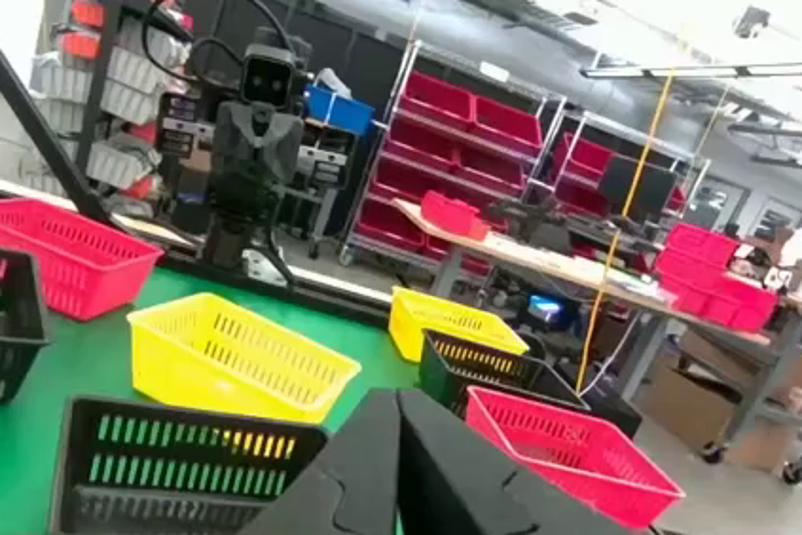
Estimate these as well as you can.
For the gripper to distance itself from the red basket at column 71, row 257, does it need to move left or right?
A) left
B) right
B) right
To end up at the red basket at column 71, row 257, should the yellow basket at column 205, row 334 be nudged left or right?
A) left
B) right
A) left
